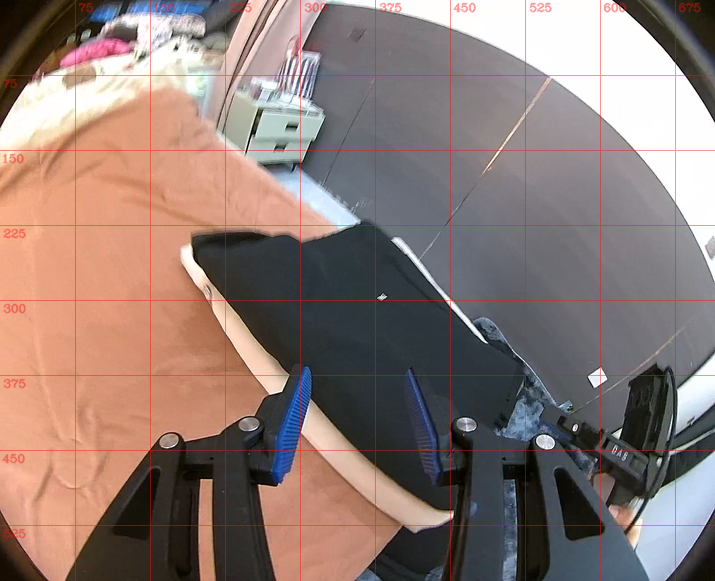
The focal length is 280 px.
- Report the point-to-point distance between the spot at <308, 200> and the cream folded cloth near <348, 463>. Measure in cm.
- 128.4 cm
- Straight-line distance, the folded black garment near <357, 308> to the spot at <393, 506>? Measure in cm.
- 20.7 cm
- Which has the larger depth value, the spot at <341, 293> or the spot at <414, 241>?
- the spot at <414, 241>
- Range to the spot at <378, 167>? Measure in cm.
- 120.7 cm
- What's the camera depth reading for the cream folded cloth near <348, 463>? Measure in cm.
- 23.1 cm
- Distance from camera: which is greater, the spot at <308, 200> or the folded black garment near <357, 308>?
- the spot at <308, 200>
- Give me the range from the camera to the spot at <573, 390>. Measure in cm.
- 102.1 cm
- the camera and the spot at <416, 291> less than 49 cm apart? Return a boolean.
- true
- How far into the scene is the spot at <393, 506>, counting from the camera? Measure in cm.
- 22.0 cm
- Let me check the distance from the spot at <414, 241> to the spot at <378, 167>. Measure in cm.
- 39.8 cm
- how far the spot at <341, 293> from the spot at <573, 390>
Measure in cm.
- 140.9 cm
